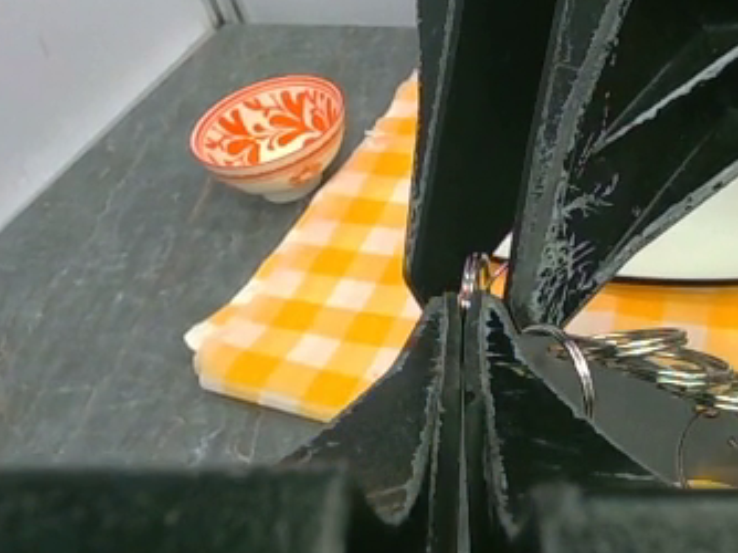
What depth does the camera see pixel [562, 54] at, in cm? Answer: 15.4 cm, roughly.
What depth does the camera see pixel [518, 14] at, in cm? Answer: 18.6 cm, roughly.
What depth does the camera see pixel [164, 385] at, in cm? Answer: 55.2 cm, roughly.
